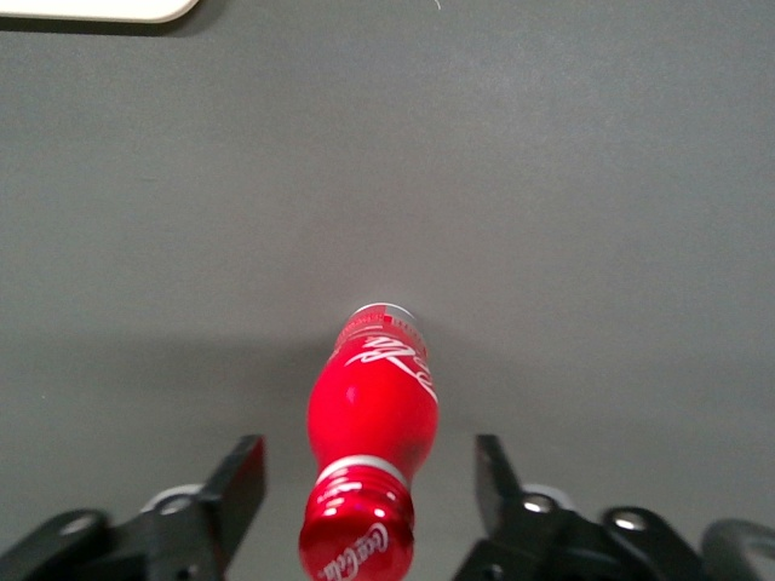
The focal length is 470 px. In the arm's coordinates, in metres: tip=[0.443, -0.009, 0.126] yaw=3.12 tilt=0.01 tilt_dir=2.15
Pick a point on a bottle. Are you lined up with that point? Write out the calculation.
Bottle: at (372, 414)
Spot straight below the gripper: (363, 451)
Gap right in the image ≈ 0.004 m
Gap up in the image ≈ 0.017 m
Image right, in the arm's axes = (cos(yaw), sin(yaw)) = (cos(3.12), sin(3.12)) = (-1.000, 0.022)
Image up, in the arm's axes = (-sin(yaw), cos(yaw)) = (-0.022, -1.000)
Move = gap right × image right + gap up × image up = 0.004 × (-1.000, 0.022) + 0.017 × (-0.022, -1.000) = (-0.004, -0.017) m
Goal = tip + move = (0.443, -0.009) + (-0.004, -0.017) = (0.439, -0.026) m
Length of the move = √((-0.004)² + (-0.017)²) = 0.017 m
Lined up (within 0.02 m)? 0.017 < 0.02, so yes
